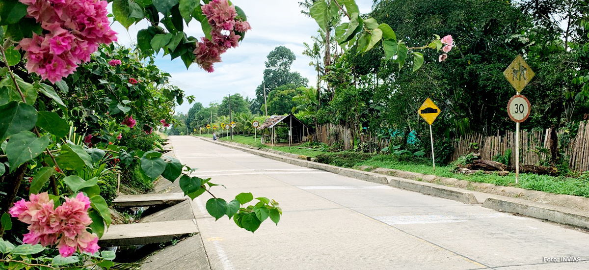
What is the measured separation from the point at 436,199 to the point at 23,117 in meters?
9.36

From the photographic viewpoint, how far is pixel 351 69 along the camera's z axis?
24.0 metres

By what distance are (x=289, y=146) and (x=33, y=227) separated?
3009cm

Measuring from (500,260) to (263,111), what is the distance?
72.2 m

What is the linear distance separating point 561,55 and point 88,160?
13133 mm

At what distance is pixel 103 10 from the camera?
121 cm

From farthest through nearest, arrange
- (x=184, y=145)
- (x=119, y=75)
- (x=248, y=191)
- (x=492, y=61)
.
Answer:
(x=184, y=145), (x=492, y=61), (x=248, y=191), (x=119, y=75)

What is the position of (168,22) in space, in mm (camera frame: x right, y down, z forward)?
(-493, -439, 1667)

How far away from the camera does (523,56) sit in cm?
1433

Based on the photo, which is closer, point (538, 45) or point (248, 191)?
point (248, 191)

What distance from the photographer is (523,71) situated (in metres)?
9.57

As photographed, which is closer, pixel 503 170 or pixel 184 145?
pixel 503 170

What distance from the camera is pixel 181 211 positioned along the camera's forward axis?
8.03 metres

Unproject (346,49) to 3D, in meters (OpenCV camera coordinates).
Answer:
(0.25, -0.41, 2.04)

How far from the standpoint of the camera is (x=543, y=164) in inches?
422

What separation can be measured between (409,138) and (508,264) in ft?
42.5

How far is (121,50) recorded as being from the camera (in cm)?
525

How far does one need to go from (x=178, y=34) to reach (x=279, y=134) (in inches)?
1564

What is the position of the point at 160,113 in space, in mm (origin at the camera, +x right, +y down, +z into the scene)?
(-4104, -670, 13070)

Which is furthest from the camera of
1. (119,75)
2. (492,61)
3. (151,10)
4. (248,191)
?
(492,61)

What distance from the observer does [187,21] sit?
4.94 ft

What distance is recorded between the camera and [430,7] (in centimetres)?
1353

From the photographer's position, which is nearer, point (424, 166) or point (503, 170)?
point (503, 170)
